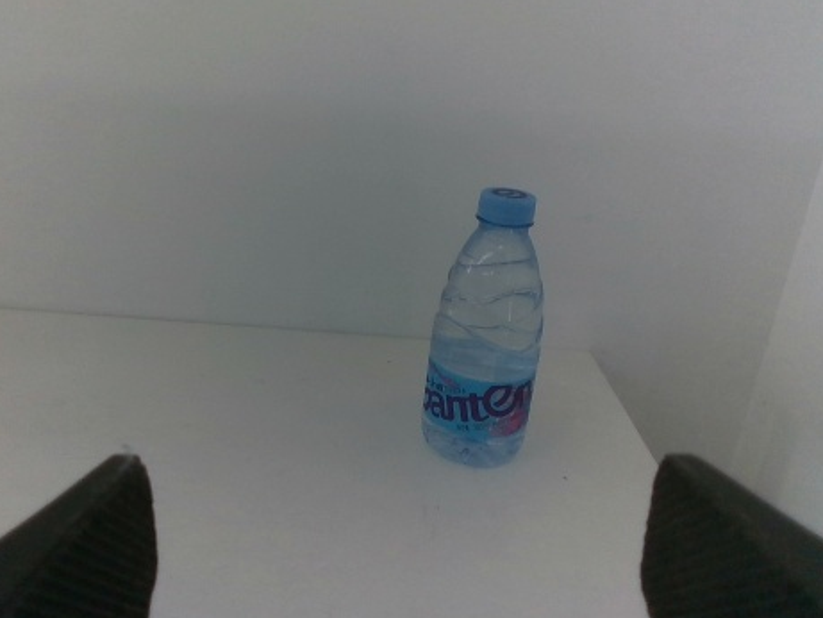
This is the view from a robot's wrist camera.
(1) How far ahead of the fingertips is the bottle, measured along the gripper's pointing direction?
[a] 17.5 cm
[b] 31.1 cm
Solution: [b] 31.1 cm
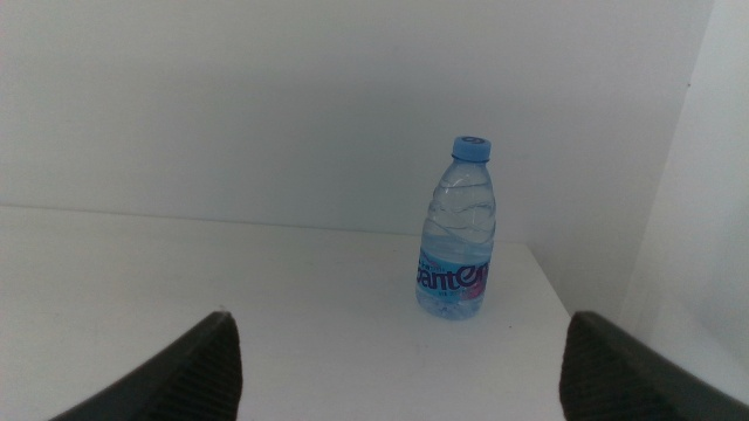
(2) How far ahead of the fingertips is the bottle, measured along the gripper's pointing direction?
[a] 62.1 cm
[b] 31.0 cm
Solution: [b] 31.0 cm
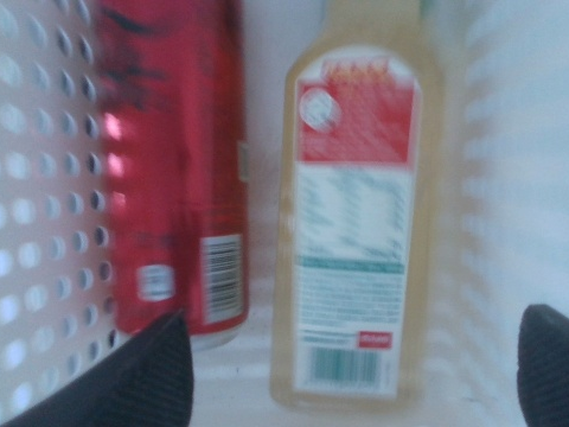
(3) How far ahead of the fingertips is the bottle near [363, 83], measured along the gripper's pointing direction?
[a] 25.1 cm
[b] 15.6 cm
[c] 9.7 cm
[d] 40.2 cm
Solution: [c] 9.7 cm
